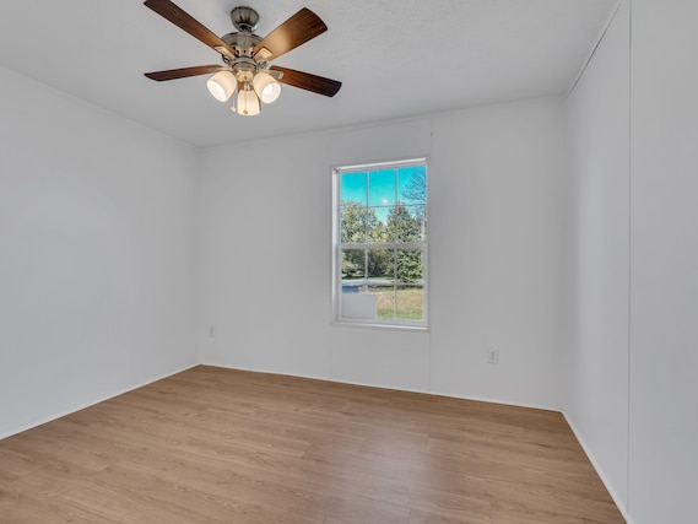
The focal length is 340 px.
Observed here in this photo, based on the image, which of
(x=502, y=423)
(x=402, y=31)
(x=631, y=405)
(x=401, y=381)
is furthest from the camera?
(x=401, y=381)

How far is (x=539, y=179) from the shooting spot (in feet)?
9.81

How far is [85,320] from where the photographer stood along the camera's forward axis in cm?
285

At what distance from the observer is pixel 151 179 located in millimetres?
3485

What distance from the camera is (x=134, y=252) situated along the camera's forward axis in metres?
3.32

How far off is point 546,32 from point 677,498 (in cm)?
236

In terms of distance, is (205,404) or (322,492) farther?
(205,404)

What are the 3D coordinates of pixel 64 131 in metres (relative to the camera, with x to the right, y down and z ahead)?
(-2.33, -1.06, 2.69)

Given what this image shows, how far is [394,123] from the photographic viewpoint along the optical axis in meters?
3.37

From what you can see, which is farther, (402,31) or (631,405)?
(402,31)

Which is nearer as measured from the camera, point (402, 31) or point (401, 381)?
point (402, 31)

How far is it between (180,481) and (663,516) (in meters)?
2.25

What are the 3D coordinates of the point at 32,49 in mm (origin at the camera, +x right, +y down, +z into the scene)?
(-2049, -1372, 2117)

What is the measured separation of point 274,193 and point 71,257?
1.95 m

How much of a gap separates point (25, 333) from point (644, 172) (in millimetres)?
3910

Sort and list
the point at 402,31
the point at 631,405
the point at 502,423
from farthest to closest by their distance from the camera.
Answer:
the point at 502,423 → the point at 402,31 → the point at 631,405

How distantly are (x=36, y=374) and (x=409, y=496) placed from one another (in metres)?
2.81

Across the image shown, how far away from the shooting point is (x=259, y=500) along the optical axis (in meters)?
1.78

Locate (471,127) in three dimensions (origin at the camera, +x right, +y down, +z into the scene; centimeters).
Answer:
(110, -122, 315)

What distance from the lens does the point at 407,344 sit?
3.34 m

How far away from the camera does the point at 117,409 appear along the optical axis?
2819 millimetres

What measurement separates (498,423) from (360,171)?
103 inches

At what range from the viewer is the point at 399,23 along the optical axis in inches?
77.9
